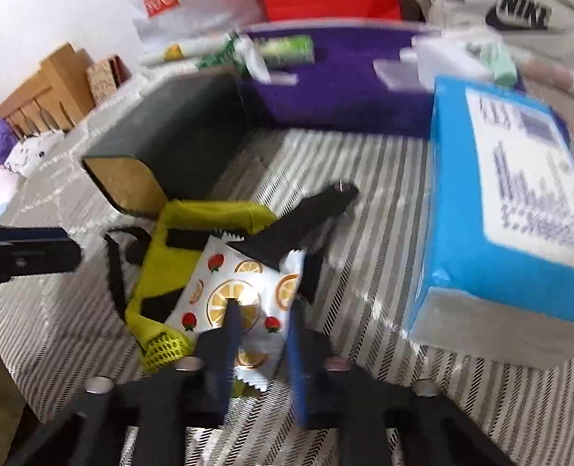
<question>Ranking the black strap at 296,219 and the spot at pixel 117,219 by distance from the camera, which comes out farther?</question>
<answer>the spot at pixel 117,219</answer>
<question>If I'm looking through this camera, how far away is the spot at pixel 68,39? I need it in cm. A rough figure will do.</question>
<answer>61 cm</answer>
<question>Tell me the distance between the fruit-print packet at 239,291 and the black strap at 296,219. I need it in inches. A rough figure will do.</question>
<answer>2 in</answer>
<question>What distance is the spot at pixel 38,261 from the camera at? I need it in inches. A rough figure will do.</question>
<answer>4 in</answer>
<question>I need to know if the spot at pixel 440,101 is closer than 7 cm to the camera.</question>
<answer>no</answer>
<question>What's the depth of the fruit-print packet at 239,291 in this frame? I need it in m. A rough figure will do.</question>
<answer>0.13 m</answer>
